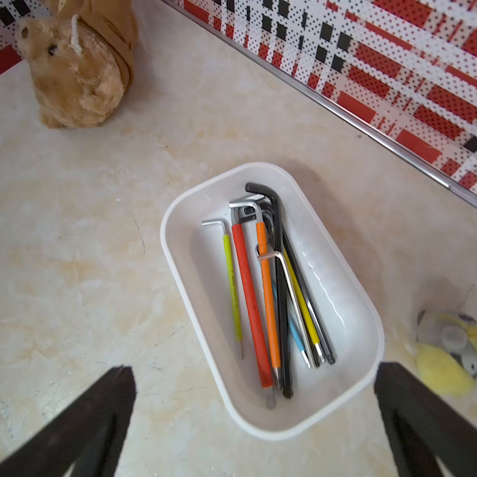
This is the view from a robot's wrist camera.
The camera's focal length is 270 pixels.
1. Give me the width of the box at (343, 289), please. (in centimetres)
17.5
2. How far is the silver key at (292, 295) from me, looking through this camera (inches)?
12.7
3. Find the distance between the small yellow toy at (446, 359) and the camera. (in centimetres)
27.0
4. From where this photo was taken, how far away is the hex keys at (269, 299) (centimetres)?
31.6
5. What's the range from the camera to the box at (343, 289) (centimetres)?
31.5
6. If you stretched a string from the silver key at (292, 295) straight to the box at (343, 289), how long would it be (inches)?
2.3
